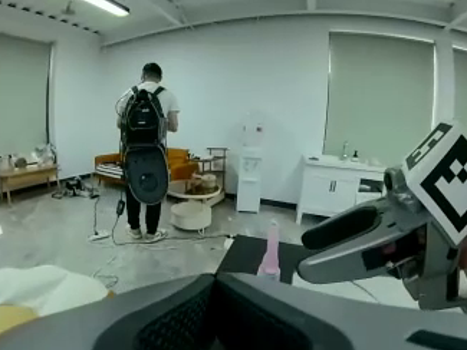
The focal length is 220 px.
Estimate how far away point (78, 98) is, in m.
3.54
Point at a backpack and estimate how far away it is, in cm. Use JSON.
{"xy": [145, 115], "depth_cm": 144.5}
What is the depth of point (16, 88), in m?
2.61
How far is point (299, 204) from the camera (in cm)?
246.5
